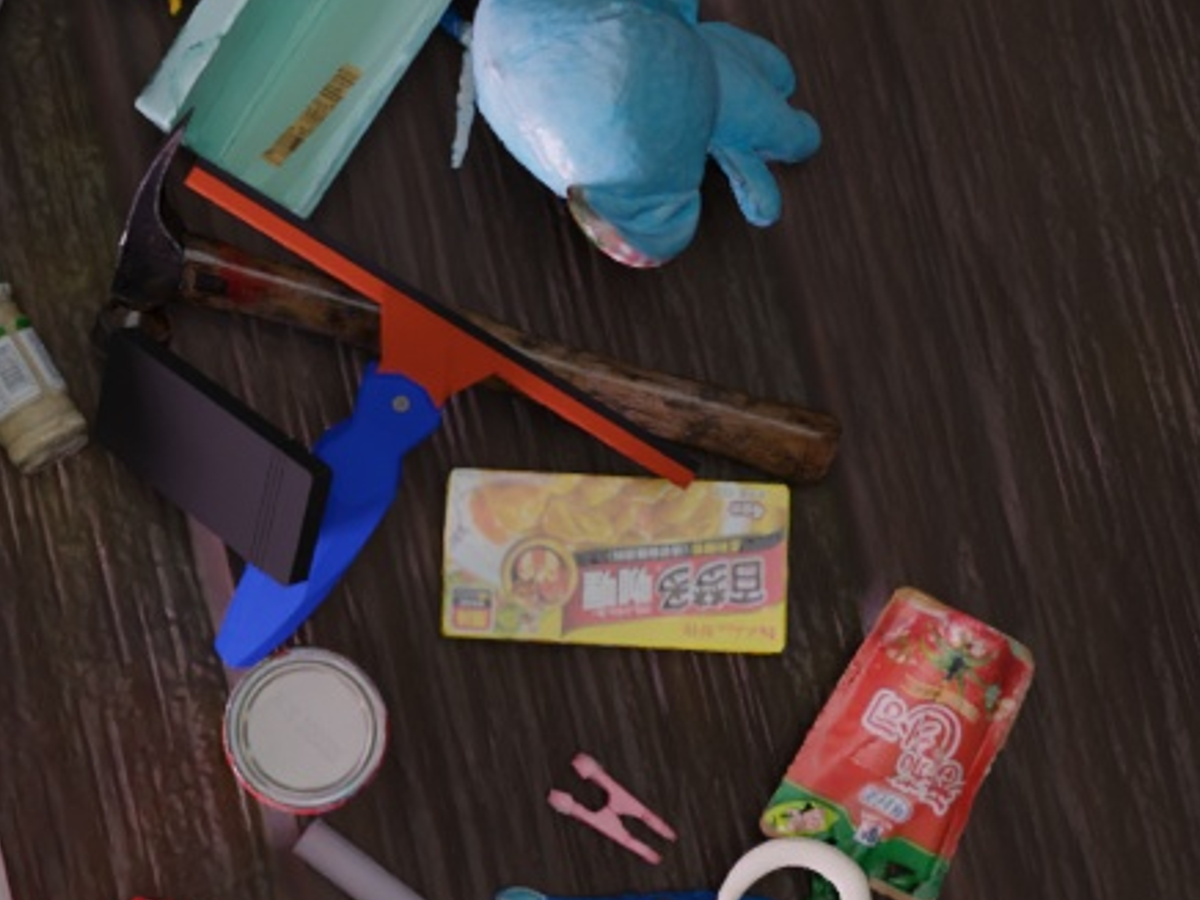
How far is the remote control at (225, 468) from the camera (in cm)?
107.1
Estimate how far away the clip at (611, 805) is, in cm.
111.4
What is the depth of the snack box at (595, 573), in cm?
112.1
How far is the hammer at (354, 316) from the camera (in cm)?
110.7
